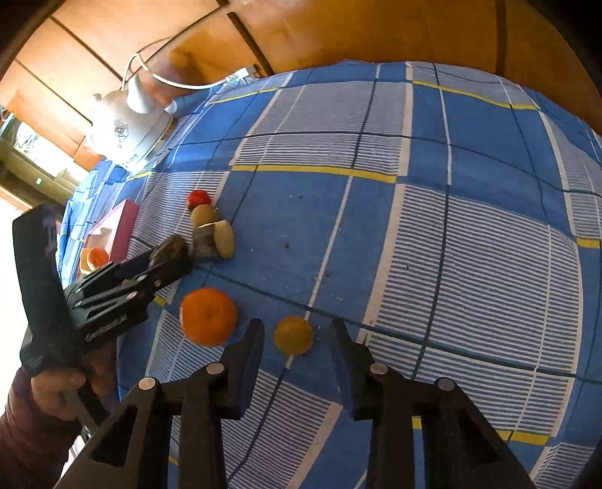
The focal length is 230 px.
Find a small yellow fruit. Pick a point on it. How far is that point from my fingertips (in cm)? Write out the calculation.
Where the fingertips would meet: pixel (297, 326), depth ≈ 12.9 cm
Small yellow fruit: pixel (293, 333), depth ≈ 12.9 cm
Ahead = object depth − fingertip depth = 12.9 − 12.9 = 0.0 cm
Right of the fingertips ≈ -0.2 cm
Down from the fingertips ≈ 0.4 cm
Total distance = √(ahead² + right² + down²) = √(0.0² + (-0.2)² + 0.4²) = 0.4 cm
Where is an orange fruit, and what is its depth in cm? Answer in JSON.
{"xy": [207, 313], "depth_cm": 13.9}
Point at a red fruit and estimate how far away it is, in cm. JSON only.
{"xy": [197, 197], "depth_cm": 20.2}
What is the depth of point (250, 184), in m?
0.206
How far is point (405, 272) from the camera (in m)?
0.132
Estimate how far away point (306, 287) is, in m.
0.154
